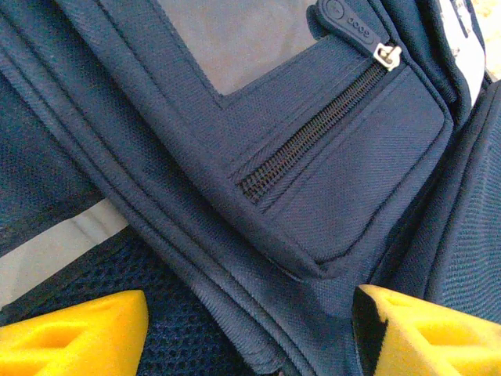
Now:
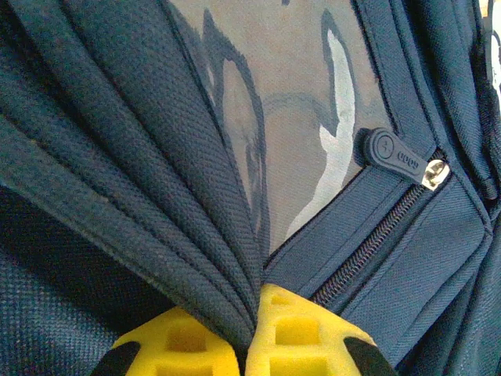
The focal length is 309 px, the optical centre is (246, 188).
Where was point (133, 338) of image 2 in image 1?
on the gripper
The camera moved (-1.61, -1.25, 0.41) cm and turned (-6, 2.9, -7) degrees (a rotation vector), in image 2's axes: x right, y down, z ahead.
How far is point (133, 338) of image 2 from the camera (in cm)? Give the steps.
Match in image 1: it moves with the camera, so can't triangulate
Estimated depth ≈ 6.4 cm
